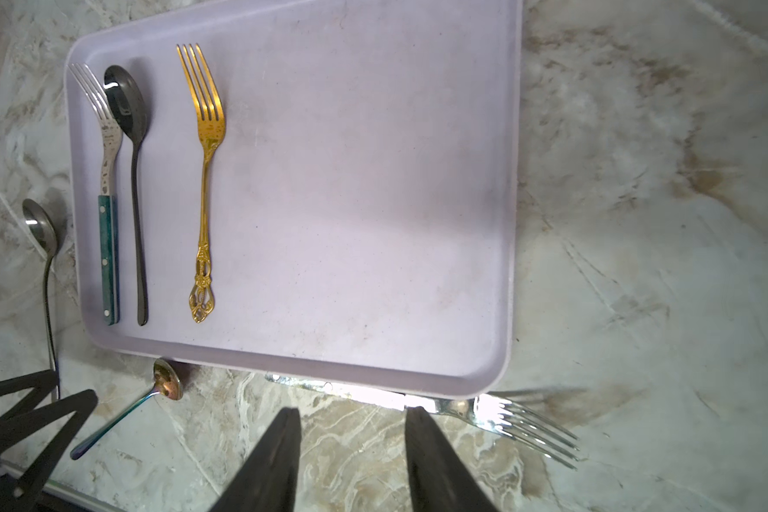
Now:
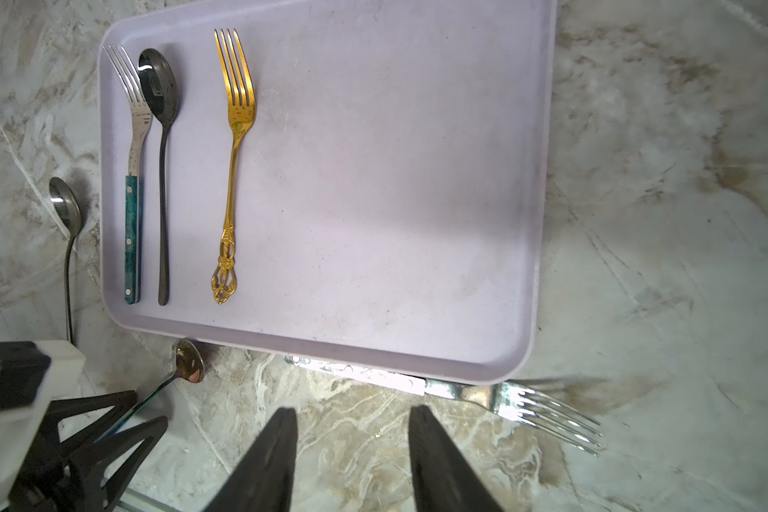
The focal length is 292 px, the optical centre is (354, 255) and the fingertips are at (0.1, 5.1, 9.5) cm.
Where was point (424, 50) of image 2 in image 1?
[392, 58]
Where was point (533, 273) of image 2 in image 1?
[507, 284]
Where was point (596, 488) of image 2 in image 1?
[579, 499]
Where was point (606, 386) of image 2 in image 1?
[585, 396]
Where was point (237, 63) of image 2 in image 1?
[203, 79]
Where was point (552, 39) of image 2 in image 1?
[518, 44]
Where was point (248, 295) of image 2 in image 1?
[226, 313]
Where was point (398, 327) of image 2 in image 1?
[376, 341]
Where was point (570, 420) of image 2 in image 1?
[549, 431]
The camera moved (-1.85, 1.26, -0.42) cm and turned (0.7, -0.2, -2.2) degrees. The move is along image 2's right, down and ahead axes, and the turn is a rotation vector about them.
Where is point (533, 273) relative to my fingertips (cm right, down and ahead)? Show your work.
Same point in image 1: (507, 284)
Lens distortion: small
Without the rotation = (507, 284) rotated by (-0.7, 0.2, 2.2) degrees = (507, 294)
Disparity in x = 507 − 533 = -26 px
Pixels from centre = 507 − 354 = 153 px
Depth = (focal length × move right − pixels from centre × move ahead) ÷ disparity = (292 × (-1.85) − 153 × (-0.42)) ÷ (-26) = (-540.2 − (-64.26)) ÷ (-26) = -475.94 ÷ (-26) = 18.3 cm
Right of the camera ≈ 11.3 cm
Down from the camera ≈ 1.0 cm
Offset = (right, down, depth) − fingertips = (11.3, 1.0, 18.3) − (0.1, 5.1, 9.5) = (11.2, -4.1, 8.8) cm
If I closed now, would that point be between the fingertips? no
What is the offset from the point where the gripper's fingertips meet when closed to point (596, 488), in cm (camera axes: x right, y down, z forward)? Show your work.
Same point in image 1: (579, 499)
Lens distortion: small
Without the rotation = (579, 499) rotated by (-0.7, 0.2, 2.2) degrees = (573, 514)
Disparity in y = 514 − 488 = 26 px
Pixels from centre = 514 − 255 = 259 px
Depth = (focal length × move down − pixels from centre × move ahead) ÷ disparity = (292 × 1.26 − 259 × (-0.42)) ÷ 26 = (367.92 − (-108.78)) ÷ 26 = 476.7 ÷ 26 = 18.3 cm
Right of the camera ≈ 15.3 cm
Down from the camera ≈ 13.7 cm
Offset = (right, down, depth) − fingertips = (15.3, 13.7, 18.3) − (0.1, 5.1, 9.5) = (15.2, 8.6, 8.8) cm
If I closed now, would that point be between the fingertips? no
